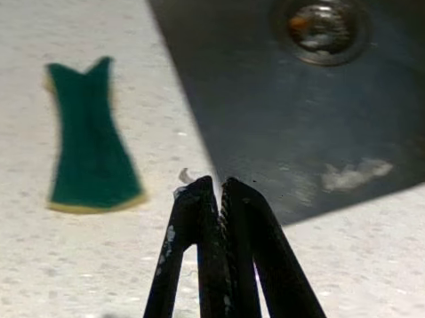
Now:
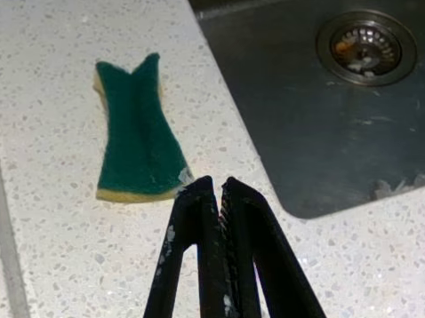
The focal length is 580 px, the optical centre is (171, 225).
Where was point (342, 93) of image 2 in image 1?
[295, 72]
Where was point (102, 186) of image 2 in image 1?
[54, 196]
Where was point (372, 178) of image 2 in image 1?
[319, 161]
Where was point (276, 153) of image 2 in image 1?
[226, 137]
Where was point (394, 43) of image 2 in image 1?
[349, 20]
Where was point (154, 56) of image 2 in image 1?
[107, 59]
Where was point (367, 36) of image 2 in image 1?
[323, 12]
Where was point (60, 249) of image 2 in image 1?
[11, 262]
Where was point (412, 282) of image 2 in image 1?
[352, 298]
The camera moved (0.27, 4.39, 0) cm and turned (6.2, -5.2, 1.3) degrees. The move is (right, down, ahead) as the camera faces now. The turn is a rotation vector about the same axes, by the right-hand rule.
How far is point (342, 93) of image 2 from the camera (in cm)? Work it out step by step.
Match in image 1: (295, 72)
Lens distortion: small
With the camera's turn undone = (295, 72) rotated by (-6.2, 5.2, -1.3) degrees = (345, 131)
Disparity in y = 131 - 93 = 38 px
Pixels from centre = 131 - 225 = -94 px
Depth = (focal length * move down - pixels from centre * move ahead) / disparity = (580 * 4.39 - (-94) * 0) / 38 = (2546.2 - 0) / 38 = 2546.2 / 38 = 67.0 cm
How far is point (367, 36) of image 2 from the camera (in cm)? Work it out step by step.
Match in image 1: (323, 12)
Lens distortion: small
With the camera's turn undone = (323, 12) rotated by (-6.2, 5.2, -1.3) degrees = (370, 72)
Disparity in y = 72 - 36 = 36 px
Pixels from centre = 72 - 225 = -153 px
Depth = (focal length * move down - pixels from centre * move ahead) / disparity = (580 * 4.39 - (-153) * 0) / 36 = (2546.2 - 0) / 36 = 2546.2 / 36 = 70.7 cm
